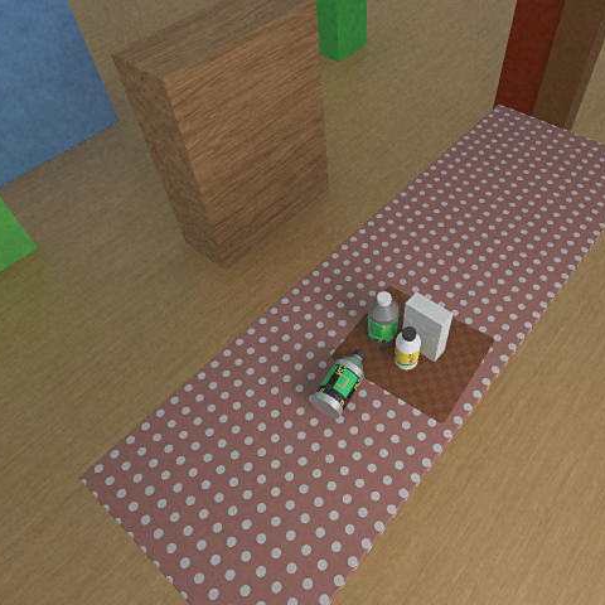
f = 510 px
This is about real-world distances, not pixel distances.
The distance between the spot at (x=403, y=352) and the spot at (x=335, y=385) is 16.4 cm.
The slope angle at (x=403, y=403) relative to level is 0 degrees.
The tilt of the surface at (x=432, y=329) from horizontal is 90 degrees.
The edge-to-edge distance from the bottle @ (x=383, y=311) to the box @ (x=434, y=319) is 1.4 cm.
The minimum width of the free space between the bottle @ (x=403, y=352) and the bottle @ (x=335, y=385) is 6.6 cm.
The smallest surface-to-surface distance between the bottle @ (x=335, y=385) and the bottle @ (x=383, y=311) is 5.8 cm.
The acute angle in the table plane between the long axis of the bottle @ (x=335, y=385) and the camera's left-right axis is 57 degrees.
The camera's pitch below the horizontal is 52 degrees.
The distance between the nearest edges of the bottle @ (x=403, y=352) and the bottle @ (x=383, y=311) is 2.7 cm.
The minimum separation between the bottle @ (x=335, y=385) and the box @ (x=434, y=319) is 10.5 cm.
